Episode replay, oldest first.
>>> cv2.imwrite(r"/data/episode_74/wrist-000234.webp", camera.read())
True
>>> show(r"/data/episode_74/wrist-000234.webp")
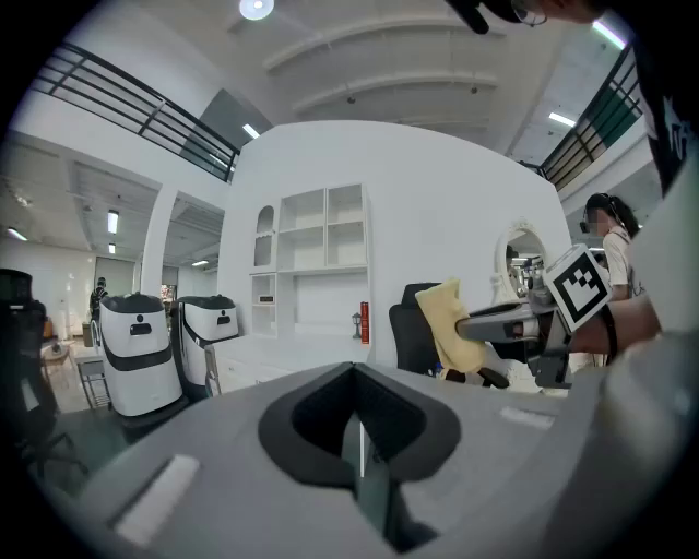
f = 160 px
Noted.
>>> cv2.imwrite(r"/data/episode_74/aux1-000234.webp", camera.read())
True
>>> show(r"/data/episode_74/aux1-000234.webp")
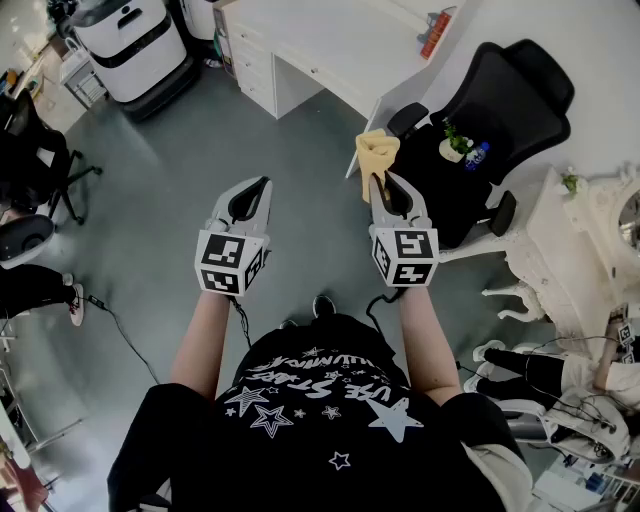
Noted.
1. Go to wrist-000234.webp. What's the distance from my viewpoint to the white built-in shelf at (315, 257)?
1.37 meters
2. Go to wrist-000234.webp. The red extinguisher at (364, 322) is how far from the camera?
1.04 meters
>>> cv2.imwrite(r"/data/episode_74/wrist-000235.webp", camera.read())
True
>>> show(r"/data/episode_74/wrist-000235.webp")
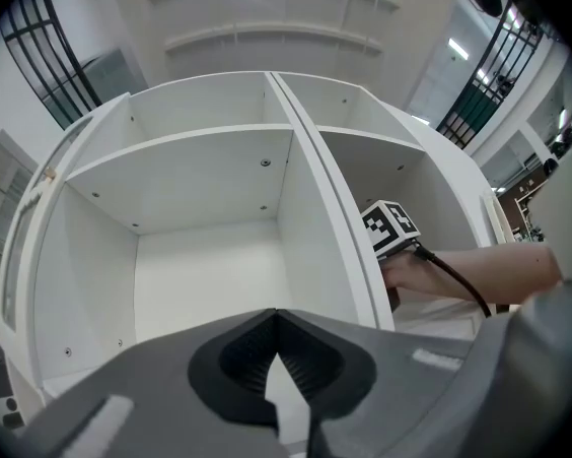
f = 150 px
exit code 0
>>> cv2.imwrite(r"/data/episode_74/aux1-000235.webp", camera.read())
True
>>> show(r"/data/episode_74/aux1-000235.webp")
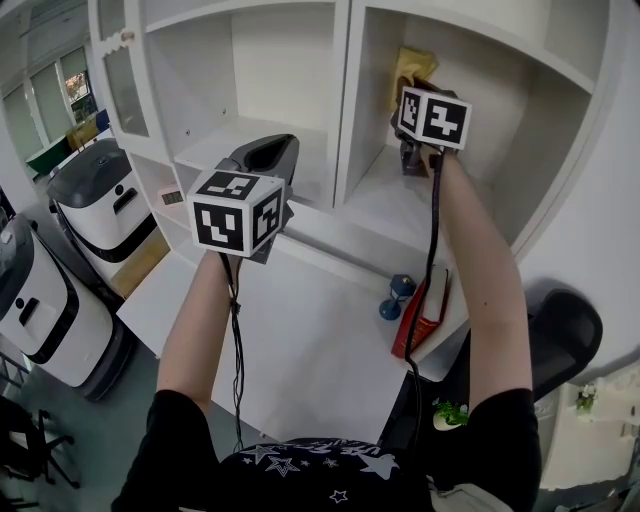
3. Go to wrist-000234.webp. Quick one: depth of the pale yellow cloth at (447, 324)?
0.21 meters
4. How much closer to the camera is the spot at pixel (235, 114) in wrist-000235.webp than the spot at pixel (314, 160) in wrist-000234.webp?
1.09 meters
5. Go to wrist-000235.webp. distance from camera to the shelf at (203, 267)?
0.31 meters
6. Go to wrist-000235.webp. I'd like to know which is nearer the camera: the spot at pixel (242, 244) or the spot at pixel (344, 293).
The spot at pixel (344, 293)
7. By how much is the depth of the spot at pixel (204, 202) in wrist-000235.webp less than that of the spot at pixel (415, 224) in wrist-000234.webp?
0.91 meters
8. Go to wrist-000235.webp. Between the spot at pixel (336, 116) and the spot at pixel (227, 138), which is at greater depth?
The spot at pixel (336, 116)
